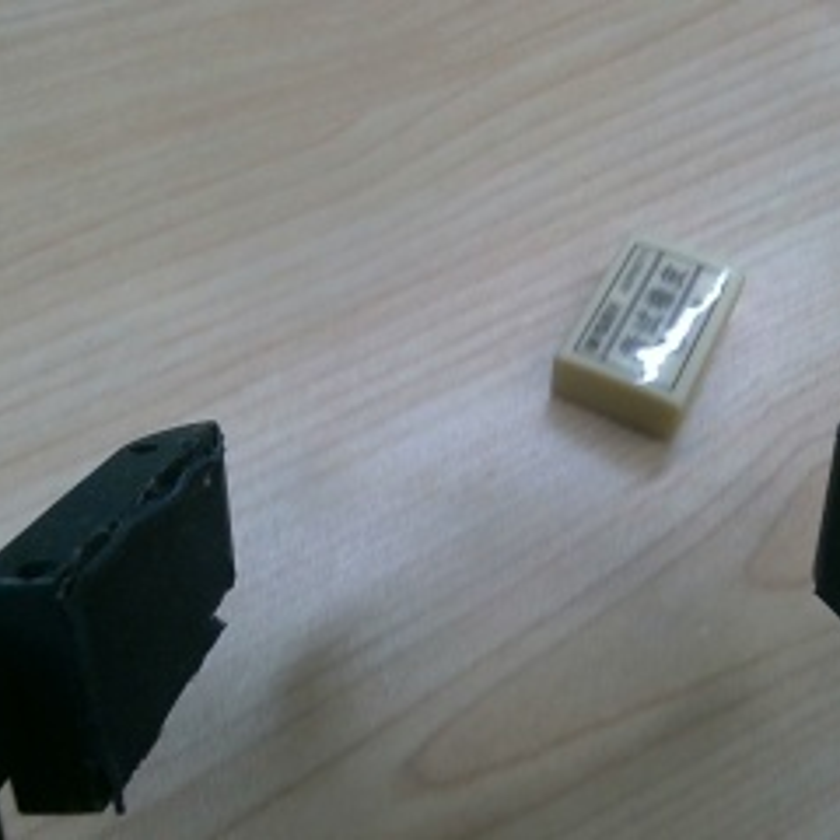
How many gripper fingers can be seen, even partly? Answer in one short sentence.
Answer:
Two gripper fingers can be seen.
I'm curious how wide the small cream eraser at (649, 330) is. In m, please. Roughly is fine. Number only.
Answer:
0.02
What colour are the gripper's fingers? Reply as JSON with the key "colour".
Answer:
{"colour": "black"}
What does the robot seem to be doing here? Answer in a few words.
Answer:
Reaching to pick up a small block
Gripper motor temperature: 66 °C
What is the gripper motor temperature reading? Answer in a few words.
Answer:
66 °C
